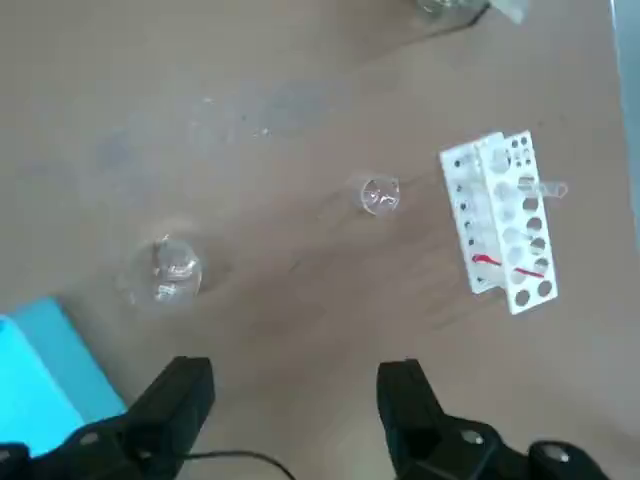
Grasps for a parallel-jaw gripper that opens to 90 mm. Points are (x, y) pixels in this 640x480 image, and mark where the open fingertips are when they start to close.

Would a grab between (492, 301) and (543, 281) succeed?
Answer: No

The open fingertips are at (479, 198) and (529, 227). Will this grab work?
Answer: No

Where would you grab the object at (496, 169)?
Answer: [[479, 236], [532, 206]]

